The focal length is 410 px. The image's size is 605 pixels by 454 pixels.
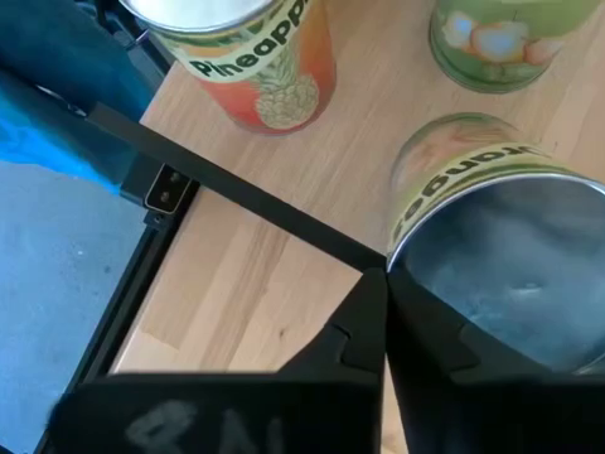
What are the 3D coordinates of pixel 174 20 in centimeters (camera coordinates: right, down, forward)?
(-3.9, -6.3, 12.9)

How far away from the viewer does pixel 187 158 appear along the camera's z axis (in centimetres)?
19.2

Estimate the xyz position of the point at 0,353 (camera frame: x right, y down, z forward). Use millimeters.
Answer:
(-894, 378, 1291)

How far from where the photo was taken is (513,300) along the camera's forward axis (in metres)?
0.121

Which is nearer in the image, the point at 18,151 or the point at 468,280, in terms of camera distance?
the point at 468,280

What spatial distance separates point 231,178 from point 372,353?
0.138 m

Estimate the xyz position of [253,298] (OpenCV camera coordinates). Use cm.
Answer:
(-4.1, 6.2, 36.2)

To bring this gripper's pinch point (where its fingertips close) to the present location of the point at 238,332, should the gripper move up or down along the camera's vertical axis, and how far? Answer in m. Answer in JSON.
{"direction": "down", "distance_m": 0.073}

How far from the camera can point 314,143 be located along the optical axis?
0.214 m

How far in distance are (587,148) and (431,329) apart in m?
0.349

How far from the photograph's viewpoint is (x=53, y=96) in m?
0.753

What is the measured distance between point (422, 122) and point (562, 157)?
20.2 centimetres

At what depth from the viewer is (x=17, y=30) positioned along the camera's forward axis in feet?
2.153

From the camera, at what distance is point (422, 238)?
0.385 feet

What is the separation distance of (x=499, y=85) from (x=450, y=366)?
0.592 ft

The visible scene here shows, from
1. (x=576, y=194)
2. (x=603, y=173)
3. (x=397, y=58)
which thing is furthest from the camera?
(x=603, y=173)

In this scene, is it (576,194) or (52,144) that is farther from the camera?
(52,144)

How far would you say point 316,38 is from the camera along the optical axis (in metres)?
0.164

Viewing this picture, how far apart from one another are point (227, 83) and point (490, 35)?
109 millimetres

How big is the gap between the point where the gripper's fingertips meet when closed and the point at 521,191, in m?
0.052

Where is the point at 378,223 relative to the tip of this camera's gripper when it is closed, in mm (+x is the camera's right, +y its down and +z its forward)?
(18, -20, 94)

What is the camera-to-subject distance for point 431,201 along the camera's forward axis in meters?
0.107

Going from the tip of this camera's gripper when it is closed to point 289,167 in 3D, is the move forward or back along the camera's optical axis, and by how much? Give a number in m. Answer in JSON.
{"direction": "forward", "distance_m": 0.107}

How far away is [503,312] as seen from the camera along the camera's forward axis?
12.2 centimetres

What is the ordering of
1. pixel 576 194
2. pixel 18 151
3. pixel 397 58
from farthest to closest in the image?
pixel 18 151, pixel 397 58, pixel 576 194

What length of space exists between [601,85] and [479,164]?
1.056 ft

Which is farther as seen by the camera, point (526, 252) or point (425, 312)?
point (526, 252)
